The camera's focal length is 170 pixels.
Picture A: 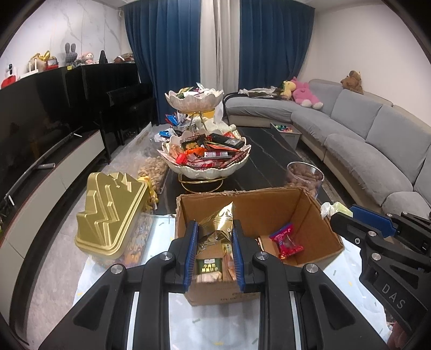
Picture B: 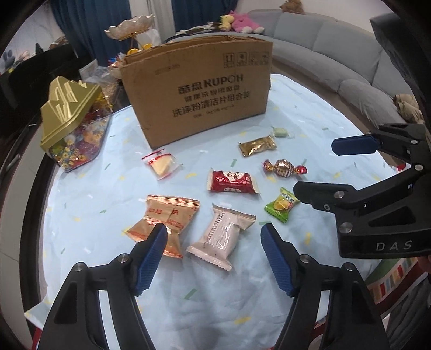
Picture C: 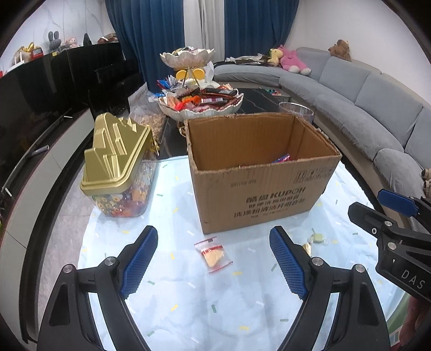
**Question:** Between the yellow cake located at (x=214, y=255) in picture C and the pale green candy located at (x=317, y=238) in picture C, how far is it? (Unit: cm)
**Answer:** approx. 19.5 centimetres

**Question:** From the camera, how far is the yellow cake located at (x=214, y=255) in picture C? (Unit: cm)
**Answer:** approx. 25.4 centimetres

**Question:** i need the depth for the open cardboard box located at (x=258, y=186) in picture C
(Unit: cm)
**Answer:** approx. 21.2 centimetres

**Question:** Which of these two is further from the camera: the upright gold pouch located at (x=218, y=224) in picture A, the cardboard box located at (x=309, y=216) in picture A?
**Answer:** the cardboard box

